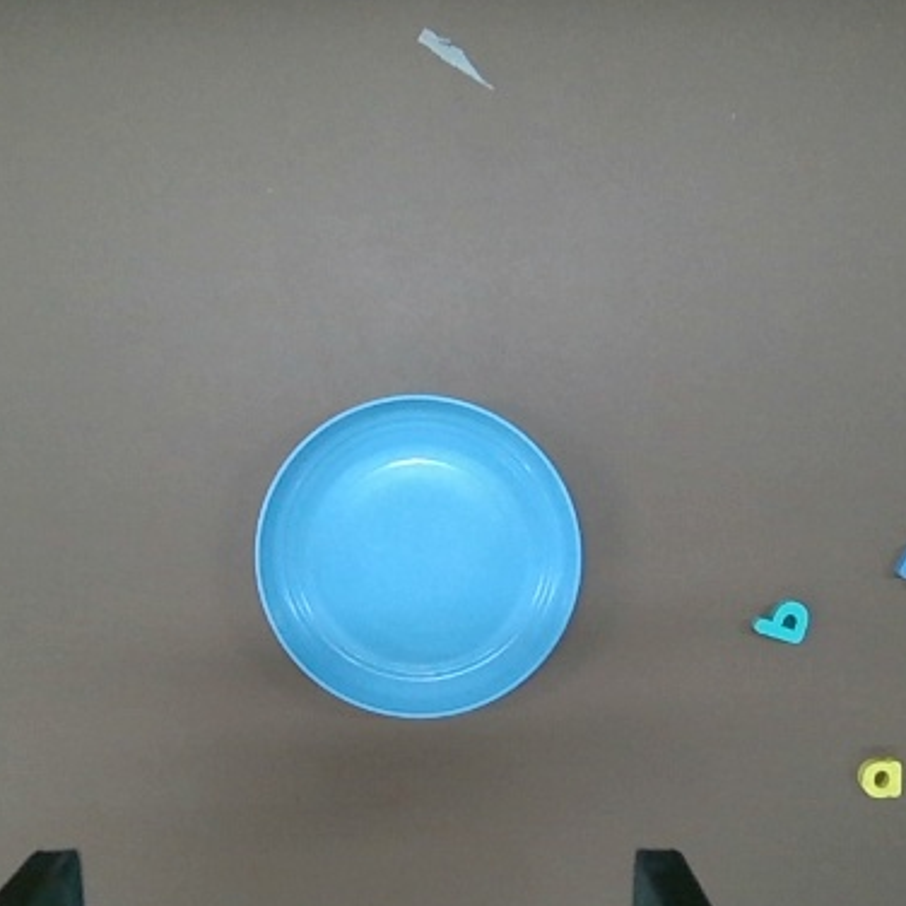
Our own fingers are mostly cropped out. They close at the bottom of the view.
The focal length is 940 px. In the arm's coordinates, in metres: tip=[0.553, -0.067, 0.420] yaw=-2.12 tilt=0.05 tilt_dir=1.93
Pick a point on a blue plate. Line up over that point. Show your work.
Blue plate: at (418, 557)
Going straight down, the gripper lands at: (424, 532)
Gap right in the image ≈ -0.004 m
Gap up in the image ≈ -0.015 m
Image right, in the arm's axes = (cos(yaw), sin(yaw)) = (cos(-2.12), sin(-2.12)) = (-0.522, -0.853)
Image up, in the arm's axes = (-sin(yaw), cos(yaw)) = (0.853, -0.522)
Move = gap right × image right + gap up × image up = -0.004 × (-0.522, -0.853) + (-0.015) × (0.853, -0.522) = (-0.011, 0.011) m
New position = tip + move = (0.553, -0.067) + (-0.011, 0.011) = (0.542, -0.056) m
Distance to move = √((-0.011)² + 0.011²) = 0.016 m
Already lined up (within 0.02 m)? 0.016 < 0.02, so yes
